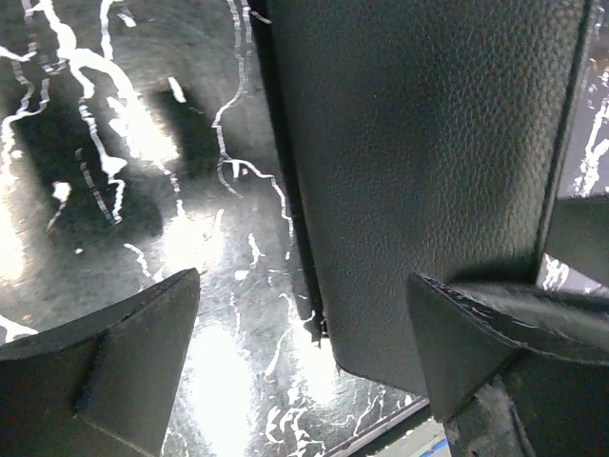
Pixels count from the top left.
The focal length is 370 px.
How far into the scene is the point at [520, 387], counting from the camera? Round it.
Answer: 7cm
If I'm looking through this camera, how far away is the point at [533, 49]? Round it.
Answer: 12cm
Which is closest to the camera between the point at [105, 16] and the point at [210, 253]?
Answer: the point at [105, 16]
Estimate the camera's range to the point at [545, 316]. Round it.
Answer: 13cm
I want the one farther from the camera, the point at [554, 62] or the point at [78, 401].
Answer: the point at [554, 62]
how far the point at [545, 316] from the point at [78, 401]
Round it.
Answer: 14cm
Determine the distance from the point at [520, 387] to the point at [554, 62]. Round it.
Answer: 10cm
